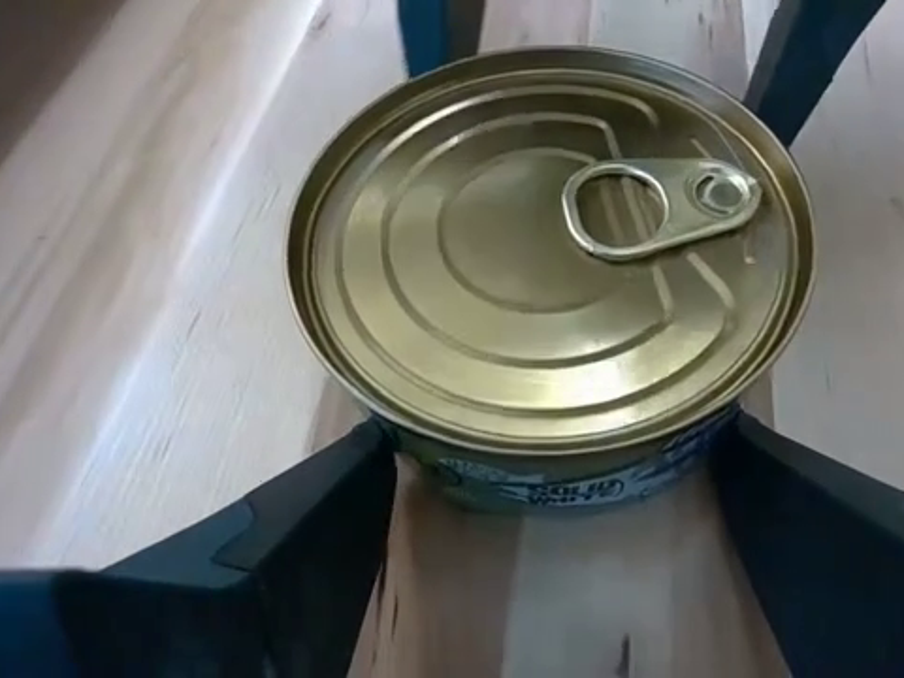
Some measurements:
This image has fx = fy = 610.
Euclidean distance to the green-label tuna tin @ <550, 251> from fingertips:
0.04 m.
